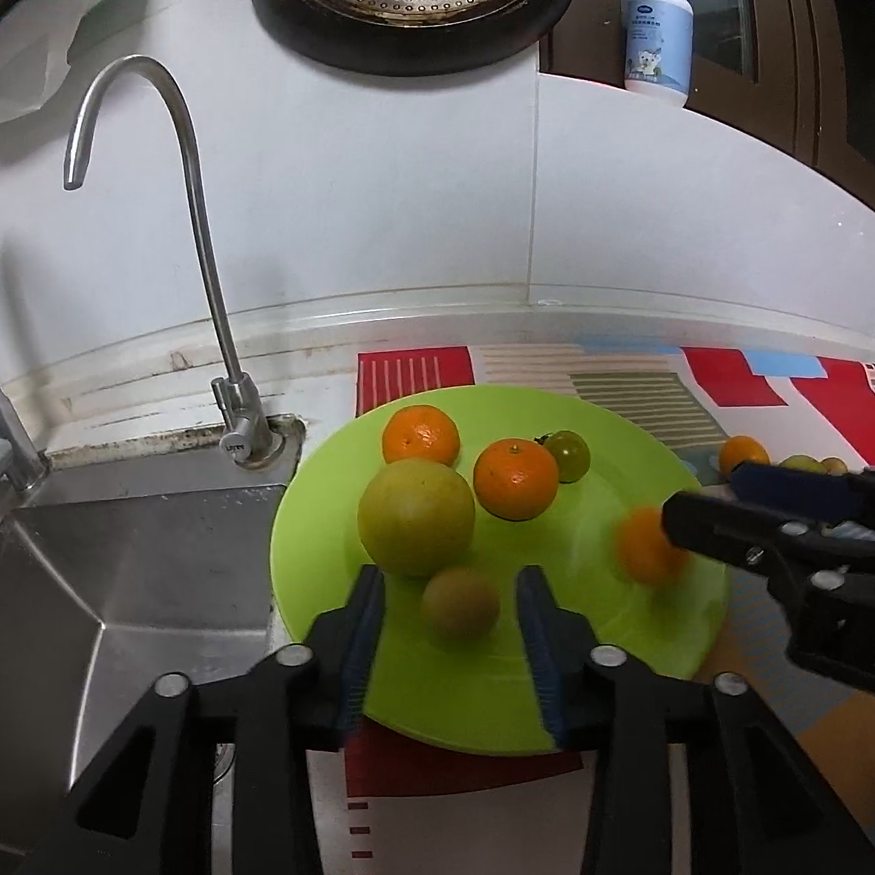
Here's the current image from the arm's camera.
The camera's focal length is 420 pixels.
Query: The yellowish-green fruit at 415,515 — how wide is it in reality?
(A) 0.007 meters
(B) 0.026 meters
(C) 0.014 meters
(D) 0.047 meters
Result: D
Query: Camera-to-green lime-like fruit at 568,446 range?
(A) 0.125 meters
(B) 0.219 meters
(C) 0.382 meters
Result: B
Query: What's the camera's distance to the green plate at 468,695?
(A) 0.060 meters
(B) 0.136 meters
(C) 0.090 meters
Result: B
